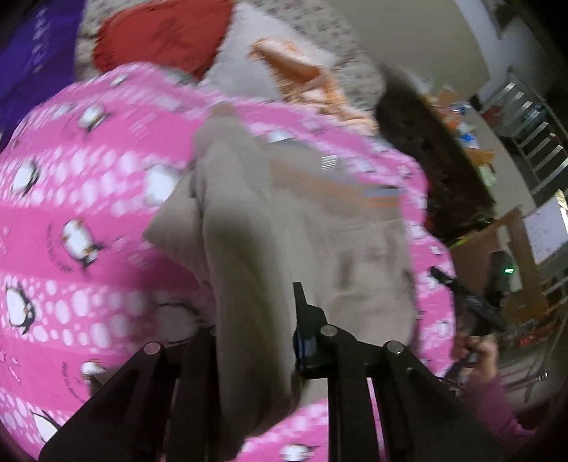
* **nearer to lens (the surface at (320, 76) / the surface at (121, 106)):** The surface at (121, 106).
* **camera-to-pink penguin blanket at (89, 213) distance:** 6.3 in.
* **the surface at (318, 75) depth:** 18.7 in.
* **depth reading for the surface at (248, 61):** 18.8 in.
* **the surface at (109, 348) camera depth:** 5.7 in.
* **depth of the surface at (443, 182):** 29.0 in.
